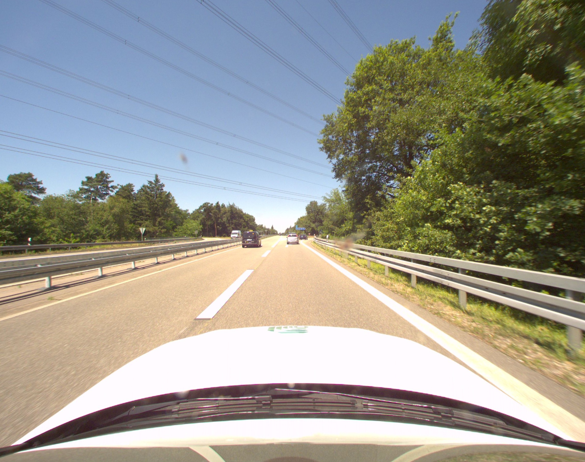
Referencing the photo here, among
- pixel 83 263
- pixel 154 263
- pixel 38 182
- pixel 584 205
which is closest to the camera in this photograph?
pixel 584 205

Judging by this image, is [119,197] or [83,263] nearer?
[83,263]

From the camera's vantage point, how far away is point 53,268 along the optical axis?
682 cm

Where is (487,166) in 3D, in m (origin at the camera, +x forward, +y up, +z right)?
(7.70, 1.90, 5.84)

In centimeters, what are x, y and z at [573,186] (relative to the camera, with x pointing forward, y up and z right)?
(520, 89, 563)

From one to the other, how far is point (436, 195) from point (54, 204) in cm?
6125

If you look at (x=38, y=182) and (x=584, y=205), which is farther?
(x=38, y=182)

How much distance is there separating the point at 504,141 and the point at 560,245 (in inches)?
105

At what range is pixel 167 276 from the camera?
9111 mm

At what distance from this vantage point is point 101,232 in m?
50.5

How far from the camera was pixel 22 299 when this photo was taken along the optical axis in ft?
19.6

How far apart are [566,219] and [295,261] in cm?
972

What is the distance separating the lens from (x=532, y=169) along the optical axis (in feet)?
22.5

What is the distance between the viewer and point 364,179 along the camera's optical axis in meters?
23.4

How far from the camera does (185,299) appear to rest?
5.85m

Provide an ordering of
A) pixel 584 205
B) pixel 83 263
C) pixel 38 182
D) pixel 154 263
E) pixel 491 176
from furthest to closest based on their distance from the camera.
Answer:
pixel 38 182
pixel 154 263
pixel 83 263
pixel 491 176
pixel 584 205

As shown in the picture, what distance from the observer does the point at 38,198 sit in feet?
169

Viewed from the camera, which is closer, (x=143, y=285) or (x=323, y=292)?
(x=323, y=292)

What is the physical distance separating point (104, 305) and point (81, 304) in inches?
24.8

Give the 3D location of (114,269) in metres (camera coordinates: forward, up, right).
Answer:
(11.02, -1.71, -8.08)

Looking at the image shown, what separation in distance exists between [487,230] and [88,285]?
36.0 ft

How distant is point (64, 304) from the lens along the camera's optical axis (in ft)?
18.1

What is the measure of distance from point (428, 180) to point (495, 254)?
3.77 metres
